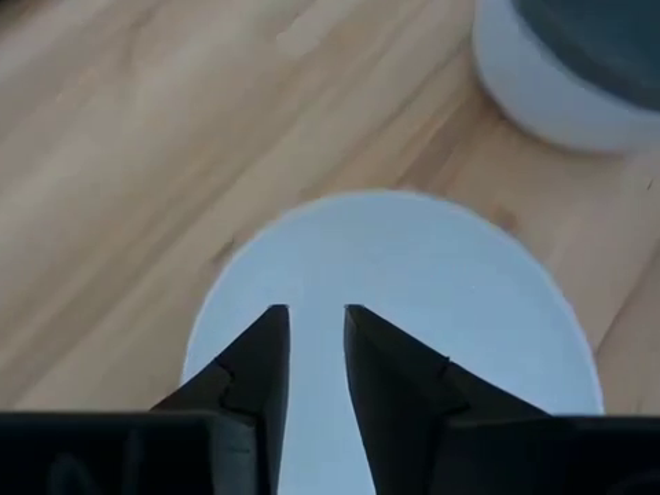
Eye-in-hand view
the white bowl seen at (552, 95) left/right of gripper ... Right
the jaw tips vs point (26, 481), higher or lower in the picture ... Higher
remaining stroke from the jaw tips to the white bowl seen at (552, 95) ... 6.0 in
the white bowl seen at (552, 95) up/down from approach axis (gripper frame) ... Up: 2.1 in
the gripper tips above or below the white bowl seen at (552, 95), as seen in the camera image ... Below
